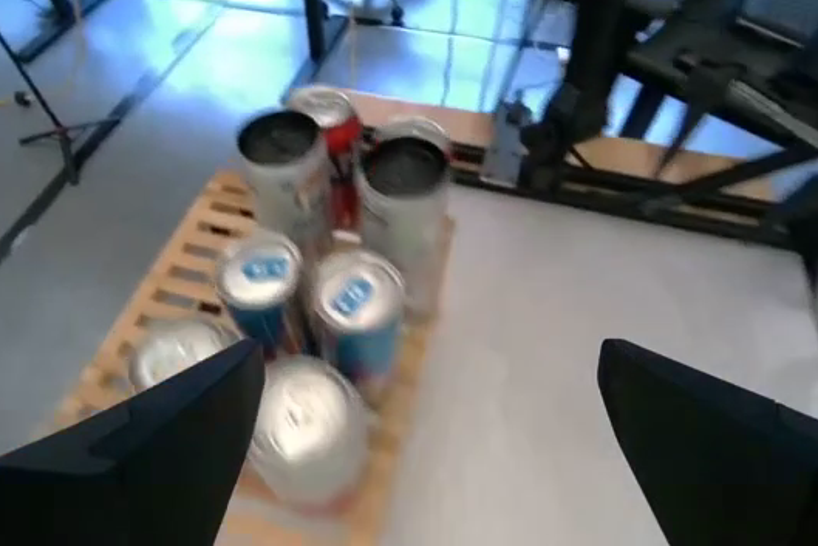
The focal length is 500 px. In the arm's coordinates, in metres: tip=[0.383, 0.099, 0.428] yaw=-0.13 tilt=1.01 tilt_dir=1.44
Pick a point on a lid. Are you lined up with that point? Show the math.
Lid: at (260, 265)
Going straight down, the gripper lands: below the picture
Offset right in the picture: about -0.078 m
Offset up in the picture: about 0.126 m
Picture right, in the arm's axes = (cos(yaw), sin(yaw)) = (cos(-0.13), sin(-0.13)) = (0.992, -0.130)
Picture up, in the arm's axes = (-sin(yaw), cos(yaw)) = (0.130, 0.992)
Move = offset right * picture right + offset up * picture up = -0.078 * (0.992, -0.130) + 0.126 * (0.130, 0.992) = (-0.061, 0.135) m
Target = tip + move = (0.383, 0.099) + (-0.061, 0.135) = (0.322, 0.234) m
Distance to move = sqrt((-0.061)^2 + 0.135^2) = 0.148 m
Lined up (within 0.02 m)? 0.148 >= 0.02, so no
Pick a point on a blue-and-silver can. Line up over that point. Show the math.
Blue-and-silver can: at (356, 300)
Going straight down, the gripper lands: below the picture
Offset right in the picture: about -0.023 m
Offset up in the picture: about 0.103 m
Picture right, in the arm's axes = (cos(yaw), sin(yaw)) = (cos(-0.13), sin(-0.13)) = (0.992, -0.130)
Picture up, in the arm's axes = (-sin(yaw), cos(yaw)) = (0.130, 0.992)
Move = offset right * picture right + offset up * picture up = -0.023 * (0.992, -0.130) + 0.103 * (0.130, 0.992) = (-0.009, 0.105) m
Target = tip + move = (0.383, 0.099) + (-0.009, 0.105) = (0.374, 0.204) m
Distance to move = sqrt((-0.009)^2 + 0.105^2) = 0.105 m
Lined up before moving (within 0.02 m)? 0.105 >= 0.02, so no
